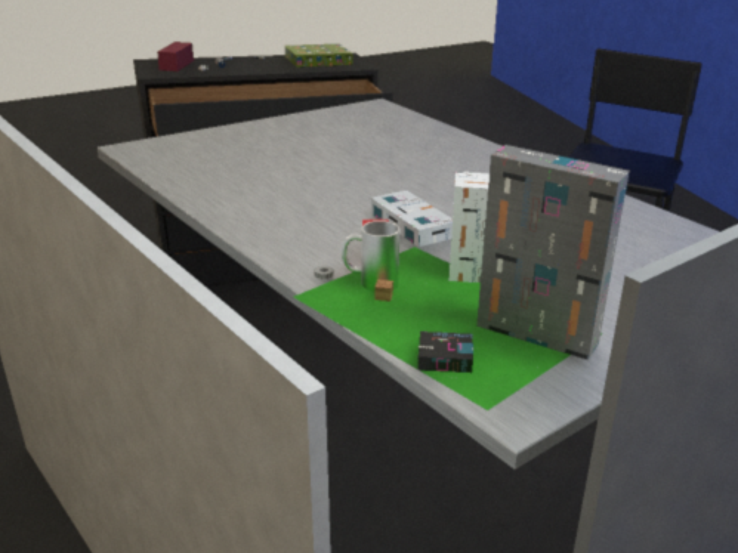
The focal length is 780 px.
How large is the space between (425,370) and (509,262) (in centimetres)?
21.5

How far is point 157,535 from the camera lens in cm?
135.0

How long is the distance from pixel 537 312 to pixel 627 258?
1.343 ft

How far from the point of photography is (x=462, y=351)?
118.5 centimetres

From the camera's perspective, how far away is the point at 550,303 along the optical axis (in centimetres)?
120.1

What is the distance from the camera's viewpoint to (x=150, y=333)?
3.437ft

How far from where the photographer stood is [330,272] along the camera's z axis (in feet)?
4.734

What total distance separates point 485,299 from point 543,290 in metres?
0.106

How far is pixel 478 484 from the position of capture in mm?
2102

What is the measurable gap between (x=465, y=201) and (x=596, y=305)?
1.053 ft

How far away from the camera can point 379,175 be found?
1914mm

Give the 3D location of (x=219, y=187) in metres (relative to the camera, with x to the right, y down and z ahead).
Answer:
(-0.333, -0.202, 1.830)

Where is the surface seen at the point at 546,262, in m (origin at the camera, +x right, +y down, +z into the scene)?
(0.272, -0.022, 1.177)

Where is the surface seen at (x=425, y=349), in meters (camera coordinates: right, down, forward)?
(0.086, 0.112, 1.189)

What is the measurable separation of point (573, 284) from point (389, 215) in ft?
1.825

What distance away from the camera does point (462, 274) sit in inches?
56.24

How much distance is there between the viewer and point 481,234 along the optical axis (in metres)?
1.387
